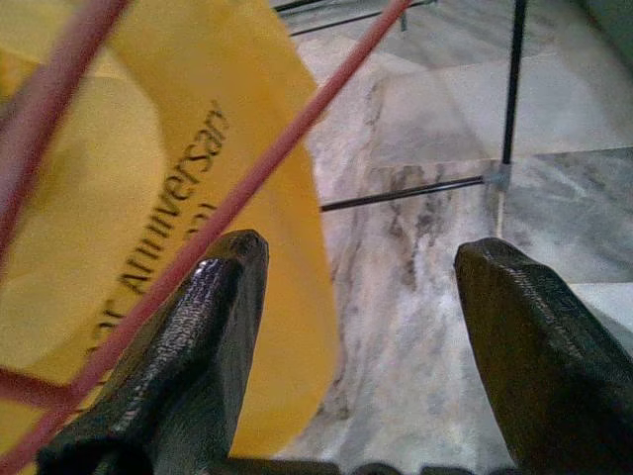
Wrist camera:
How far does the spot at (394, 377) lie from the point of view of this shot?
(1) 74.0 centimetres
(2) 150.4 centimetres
(1) 74.0 centimetres
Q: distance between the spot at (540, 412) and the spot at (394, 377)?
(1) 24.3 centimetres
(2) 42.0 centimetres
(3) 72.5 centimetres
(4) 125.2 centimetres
(3) 72.5 centimetres
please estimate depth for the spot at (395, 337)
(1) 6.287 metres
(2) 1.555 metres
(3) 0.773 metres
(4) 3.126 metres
(3) 0.773 metres
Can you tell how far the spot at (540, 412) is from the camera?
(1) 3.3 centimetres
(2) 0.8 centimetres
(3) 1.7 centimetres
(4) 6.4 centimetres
(4) 6.4 centimetres
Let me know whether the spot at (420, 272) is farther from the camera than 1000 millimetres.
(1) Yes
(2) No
(2) No
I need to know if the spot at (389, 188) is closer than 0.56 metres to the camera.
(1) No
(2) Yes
(1) No
